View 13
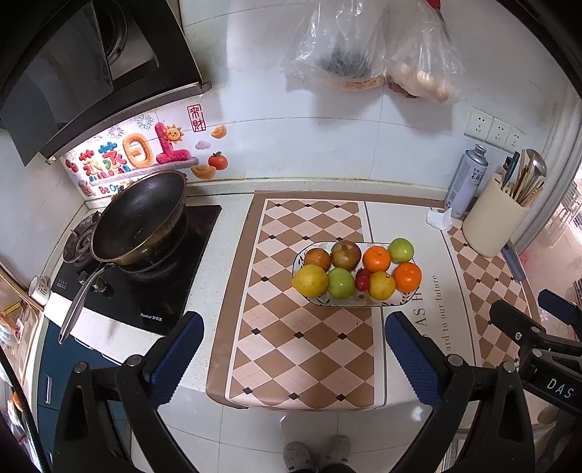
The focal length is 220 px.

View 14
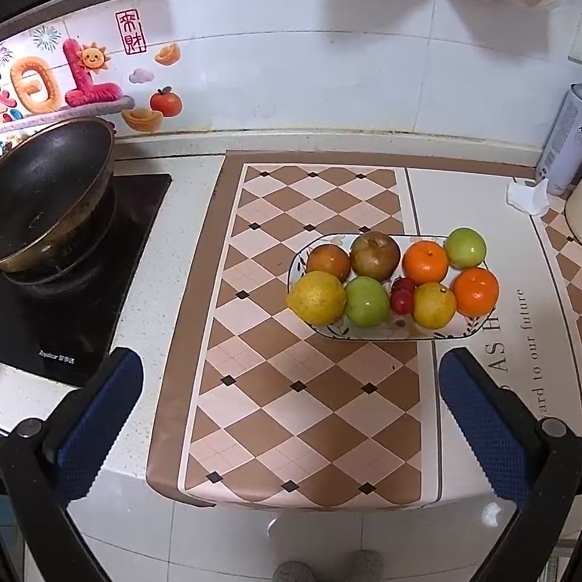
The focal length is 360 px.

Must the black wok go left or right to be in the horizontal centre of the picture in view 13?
Right
